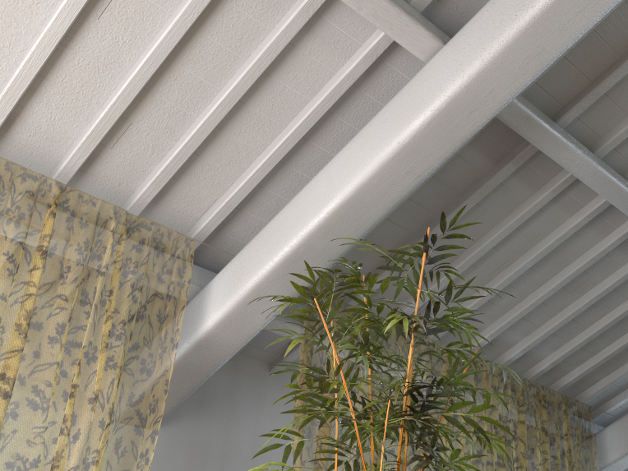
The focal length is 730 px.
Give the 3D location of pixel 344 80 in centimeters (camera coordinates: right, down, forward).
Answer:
(15, -79, 370)

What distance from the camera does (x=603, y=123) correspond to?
4.35 m

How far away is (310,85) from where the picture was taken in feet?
12.3

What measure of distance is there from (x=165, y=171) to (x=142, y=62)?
67 centimetres

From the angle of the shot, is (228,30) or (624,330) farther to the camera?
(624,330)

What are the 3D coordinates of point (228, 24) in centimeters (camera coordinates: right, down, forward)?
(-40, -100, 343)

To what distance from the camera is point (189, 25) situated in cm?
333

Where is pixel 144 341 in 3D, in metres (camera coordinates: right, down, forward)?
(-2.27, 1.42, 9.93)

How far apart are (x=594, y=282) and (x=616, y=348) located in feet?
3.26

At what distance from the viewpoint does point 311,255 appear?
151 inches

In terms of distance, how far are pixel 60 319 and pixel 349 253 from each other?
644 cm

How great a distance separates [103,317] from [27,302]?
7.10m

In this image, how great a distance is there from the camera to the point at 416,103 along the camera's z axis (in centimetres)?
339

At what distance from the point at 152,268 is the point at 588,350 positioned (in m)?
5.82

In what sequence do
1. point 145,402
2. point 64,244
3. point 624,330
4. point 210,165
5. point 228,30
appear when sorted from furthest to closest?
1. point 64,244
2. point 145,402
3. point 624,330
4. point 210,165
5. point 228,30

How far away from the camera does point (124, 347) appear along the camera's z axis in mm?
9364

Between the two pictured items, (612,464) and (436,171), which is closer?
(436,171)

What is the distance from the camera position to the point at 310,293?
342cm

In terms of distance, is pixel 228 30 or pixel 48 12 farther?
pixel 228 30

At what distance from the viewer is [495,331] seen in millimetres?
5613

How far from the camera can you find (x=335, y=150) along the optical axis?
13.5 ft

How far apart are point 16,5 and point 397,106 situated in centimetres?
177

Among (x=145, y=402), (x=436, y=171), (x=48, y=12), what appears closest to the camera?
(x=48, y=12)
